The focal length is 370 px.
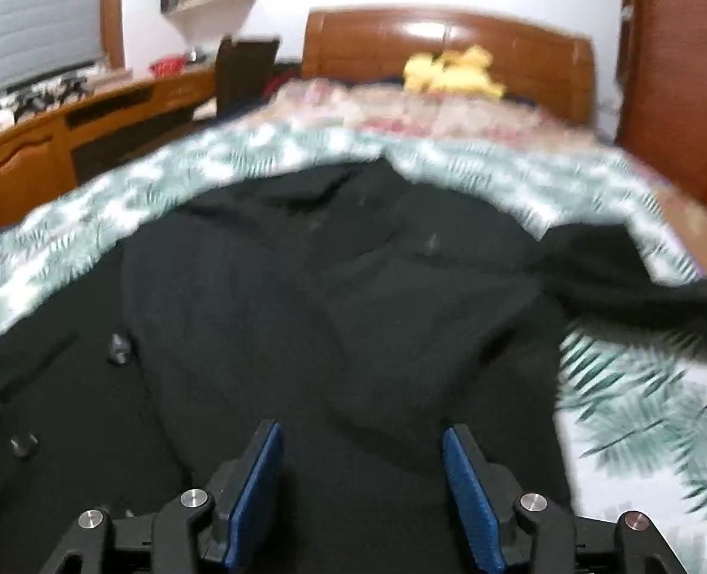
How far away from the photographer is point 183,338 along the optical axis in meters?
0.224

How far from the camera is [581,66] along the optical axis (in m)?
1.317

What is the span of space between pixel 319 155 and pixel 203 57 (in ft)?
6.261

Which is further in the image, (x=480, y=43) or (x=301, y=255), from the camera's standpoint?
(x=480, y=43)

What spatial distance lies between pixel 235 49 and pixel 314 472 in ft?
4.876

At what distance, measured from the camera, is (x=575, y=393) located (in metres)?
0.210

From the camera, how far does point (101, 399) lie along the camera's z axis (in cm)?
18.7

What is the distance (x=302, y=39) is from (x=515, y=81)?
1.141m

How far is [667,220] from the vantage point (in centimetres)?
43.6

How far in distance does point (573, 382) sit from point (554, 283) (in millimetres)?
87

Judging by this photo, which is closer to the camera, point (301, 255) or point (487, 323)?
point (487, 323)

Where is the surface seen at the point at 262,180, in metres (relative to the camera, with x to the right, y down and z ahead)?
(-0.128, -0.152, 0.498)

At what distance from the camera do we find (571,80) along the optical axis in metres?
1.362

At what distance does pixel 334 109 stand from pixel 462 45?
784 mm

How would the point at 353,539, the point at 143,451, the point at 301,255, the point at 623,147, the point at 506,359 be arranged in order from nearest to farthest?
the point at 353,539
the point at 143,451
the point at 506,359
the point at 301,255
the point at 623,147

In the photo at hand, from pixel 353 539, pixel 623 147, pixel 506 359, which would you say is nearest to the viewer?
pixel 353 539

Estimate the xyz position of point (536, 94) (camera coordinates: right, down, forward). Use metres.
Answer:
(0.850, -0.953, 1.433)

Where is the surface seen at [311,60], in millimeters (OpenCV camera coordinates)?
(-227, -1221, 1692)

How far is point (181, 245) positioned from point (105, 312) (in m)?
0.104

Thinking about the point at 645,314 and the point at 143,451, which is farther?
the point at 645,314

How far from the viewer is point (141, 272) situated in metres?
0.296

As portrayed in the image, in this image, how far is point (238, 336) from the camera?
0.228m

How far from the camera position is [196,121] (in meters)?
1.563
